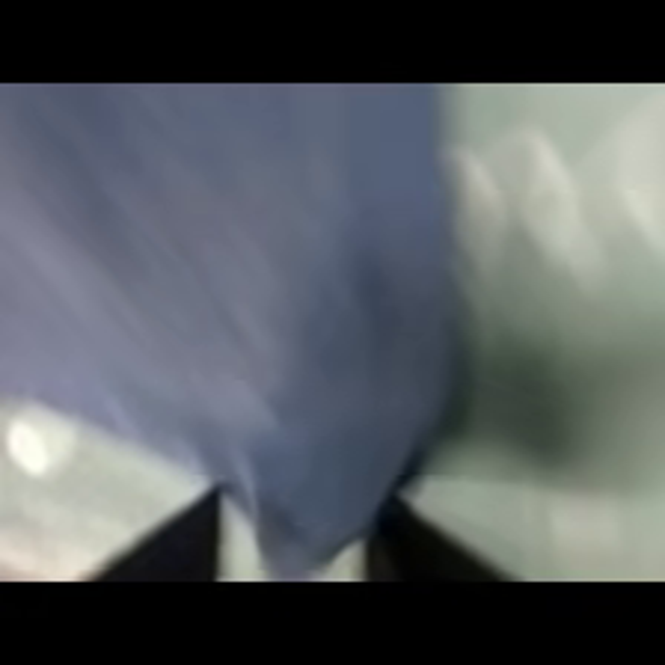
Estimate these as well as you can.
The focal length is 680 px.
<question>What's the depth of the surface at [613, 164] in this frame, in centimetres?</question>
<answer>13.8 centimetres.</answer>
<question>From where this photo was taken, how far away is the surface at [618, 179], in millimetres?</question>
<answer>138 millimetres.</answer>
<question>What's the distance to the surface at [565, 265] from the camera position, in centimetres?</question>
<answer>15.1 centimetres.</answer>
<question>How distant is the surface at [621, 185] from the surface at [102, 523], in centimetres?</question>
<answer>27.3 centimetres.</answer>
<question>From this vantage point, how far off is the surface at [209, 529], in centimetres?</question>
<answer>15.9 centimetres.</answer>
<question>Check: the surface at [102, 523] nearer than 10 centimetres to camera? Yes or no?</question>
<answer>No.</answer>
